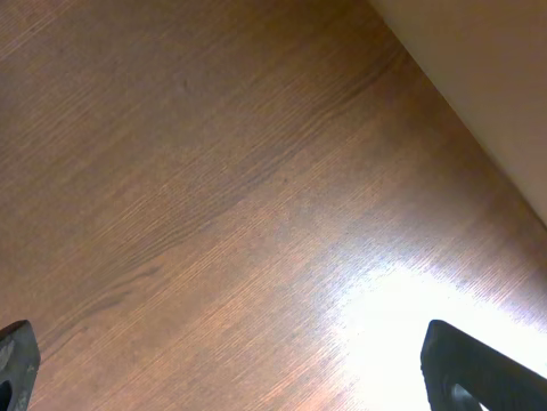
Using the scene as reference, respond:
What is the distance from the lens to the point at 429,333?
0.316 feet

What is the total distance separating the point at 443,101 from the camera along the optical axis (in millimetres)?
451

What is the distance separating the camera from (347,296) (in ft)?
1.398

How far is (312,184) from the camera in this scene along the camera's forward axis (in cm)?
42.0

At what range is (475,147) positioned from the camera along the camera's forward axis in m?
0.458

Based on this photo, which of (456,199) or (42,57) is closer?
(42,57)

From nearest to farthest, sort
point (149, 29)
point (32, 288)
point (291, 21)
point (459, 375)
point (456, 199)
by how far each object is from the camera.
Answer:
point (459, 375), point (32, 288), point (149, 29), point (291, 21), point (456, 199)

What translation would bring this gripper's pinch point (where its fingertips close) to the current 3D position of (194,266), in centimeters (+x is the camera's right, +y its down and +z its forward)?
(-7.6, 3.1, 29.9)

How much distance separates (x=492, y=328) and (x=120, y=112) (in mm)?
491

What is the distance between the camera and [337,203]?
0.425m

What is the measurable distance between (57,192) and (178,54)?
0.197m

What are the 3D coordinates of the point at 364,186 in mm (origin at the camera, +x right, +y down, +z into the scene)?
(101, -21, 431)

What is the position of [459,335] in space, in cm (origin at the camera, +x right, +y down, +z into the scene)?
(4.1, 2.9, 8.7)

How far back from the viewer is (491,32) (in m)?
0.343

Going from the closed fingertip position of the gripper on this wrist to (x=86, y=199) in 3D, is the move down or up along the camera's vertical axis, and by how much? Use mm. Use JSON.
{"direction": "up", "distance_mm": 41}

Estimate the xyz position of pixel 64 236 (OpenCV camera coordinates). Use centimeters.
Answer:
(-22.0, 3.3, 36.8)

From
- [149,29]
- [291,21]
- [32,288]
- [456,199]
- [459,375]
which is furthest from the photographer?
[456,199]

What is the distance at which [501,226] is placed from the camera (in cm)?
46.4

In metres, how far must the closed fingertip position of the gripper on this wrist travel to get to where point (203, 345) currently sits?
0.329

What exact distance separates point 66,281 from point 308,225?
267 millimetres

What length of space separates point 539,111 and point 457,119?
0.319ft

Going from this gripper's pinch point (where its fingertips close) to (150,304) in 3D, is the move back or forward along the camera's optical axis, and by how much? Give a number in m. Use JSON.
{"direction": "forward", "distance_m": 0.290}

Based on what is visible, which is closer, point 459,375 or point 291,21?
point 459,375

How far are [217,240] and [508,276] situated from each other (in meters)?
0.347

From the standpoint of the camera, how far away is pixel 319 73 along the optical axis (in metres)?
0.423

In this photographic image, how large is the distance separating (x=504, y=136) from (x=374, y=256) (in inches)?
7.38
